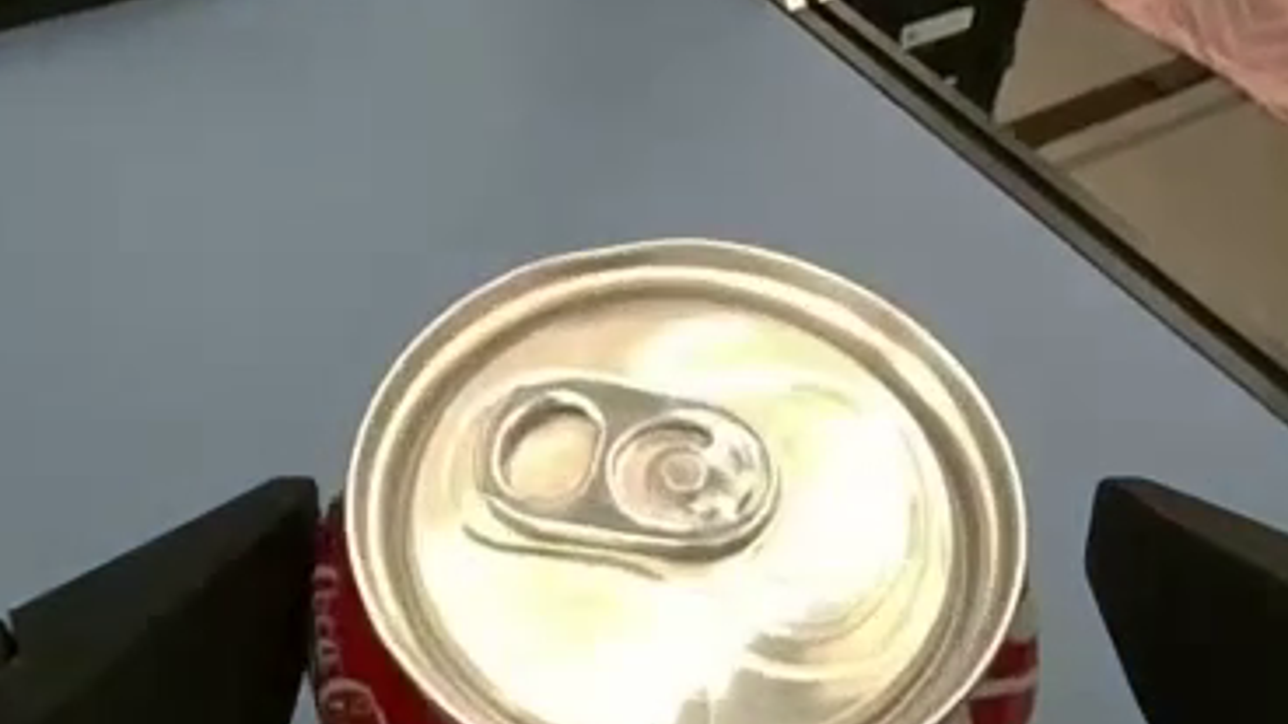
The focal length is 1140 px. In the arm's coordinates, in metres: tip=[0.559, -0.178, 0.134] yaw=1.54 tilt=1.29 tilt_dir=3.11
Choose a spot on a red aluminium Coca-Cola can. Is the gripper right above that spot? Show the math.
Red aluminium Coca-Cola can: pixel (677, 659)
Spot straight below the gripper: (709, 531)
Gap right in the image ~ -0.004 m
Gap up in the image ~ -0.022 m
Image right, in the arm's axes = (cos(yaw), sin(yaw)) = (cos(1.54), sin(1.54)) = (0.031, 1.000)
Image up, in the arm's axes = (-sin(yaw), cos(yaw)) = (-1.000, 0.031)
Move = gap right * image right + gap up * image up = -0.004 * (0.031, 1.000) + (-0.022) * (-1.000, 0.031) = (0.022, -0.005) m
Goal = tip + move = (0.559, -0.178) + (0.022, -0.005) = (0.581, -0.183) m
Distance to move = sqrt(0.022**2 + (-0.005)**2) = 0.023 m
Lined up (within 0.02 m)? 0.023 >= 0.02, so no
